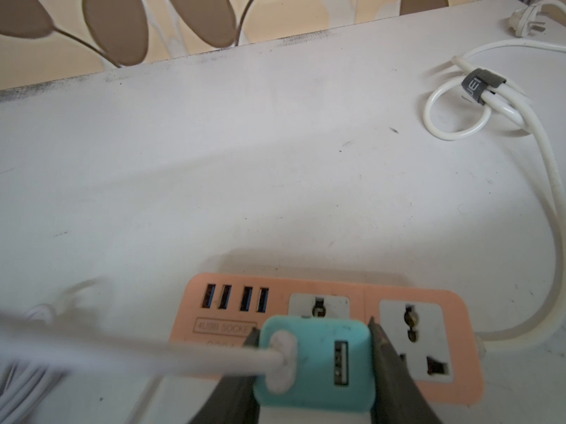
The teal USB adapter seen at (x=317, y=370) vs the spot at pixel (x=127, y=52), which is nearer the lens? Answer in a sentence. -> Of the teal USB adapter seen at (x=317, y=370) and the spot at pixel (x=127, y=52), nearest the camera position is the teal USB adapter seen at (x=317, y=370).
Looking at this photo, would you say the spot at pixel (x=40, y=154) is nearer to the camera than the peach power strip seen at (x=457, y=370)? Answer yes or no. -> no
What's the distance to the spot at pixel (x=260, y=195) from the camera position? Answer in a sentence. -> The distance from the camera to the spot at pixel (x=260, y=195) comes out to 21.4 centimetres.
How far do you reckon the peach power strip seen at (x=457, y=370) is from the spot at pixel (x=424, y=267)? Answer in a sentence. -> The distance of the peach power strip seen at (x=457, y=370) from the spot at pixel (x=424, y=267) is about 6.4 centimetres.
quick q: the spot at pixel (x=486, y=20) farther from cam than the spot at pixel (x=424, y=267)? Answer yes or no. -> yes
